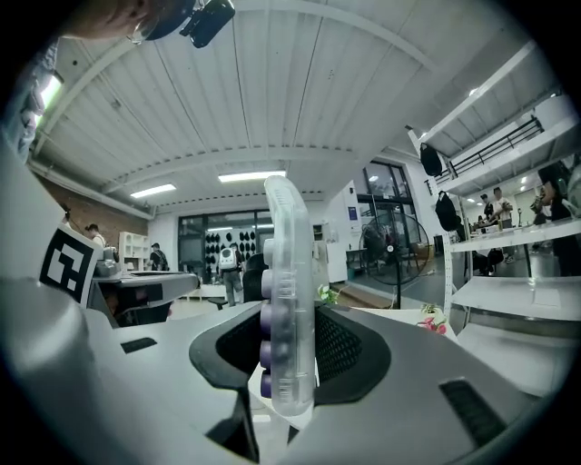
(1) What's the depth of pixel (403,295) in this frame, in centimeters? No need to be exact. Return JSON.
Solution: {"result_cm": 165}
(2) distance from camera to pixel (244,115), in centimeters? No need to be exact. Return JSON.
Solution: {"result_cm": 138}
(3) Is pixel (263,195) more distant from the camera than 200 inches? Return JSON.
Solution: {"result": false}
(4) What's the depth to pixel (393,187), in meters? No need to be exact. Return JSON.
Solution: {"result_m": 5.15}
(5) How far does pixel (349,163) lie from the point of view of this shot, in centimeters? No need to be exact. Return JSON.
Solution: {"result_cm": 251}
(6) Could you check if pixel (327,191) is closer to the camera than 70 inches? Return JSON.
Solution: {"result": false}
